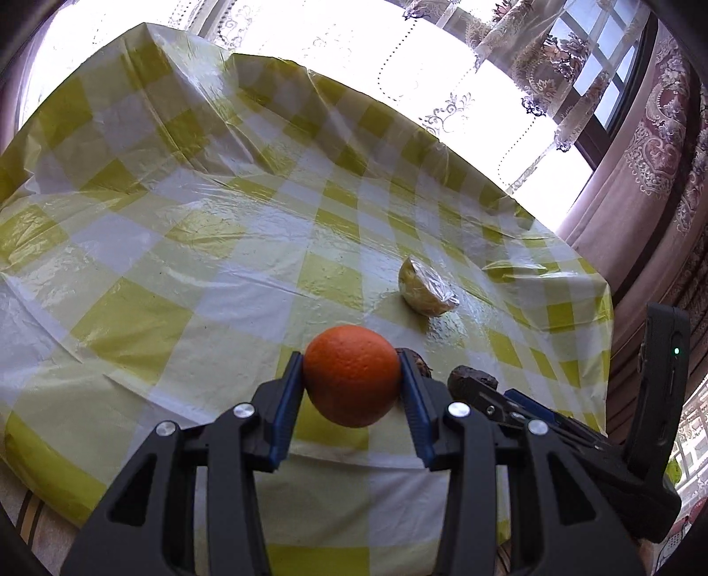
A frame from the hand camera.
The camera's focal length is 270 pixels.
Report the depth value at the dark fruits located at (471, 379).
156 mm
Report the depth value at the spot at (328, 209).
345 mm
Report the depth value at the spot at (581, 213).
466 mm
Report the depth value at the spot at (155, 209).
185 mm
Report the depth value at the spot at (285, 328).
170 mm
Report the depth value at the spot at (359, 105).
447 mm
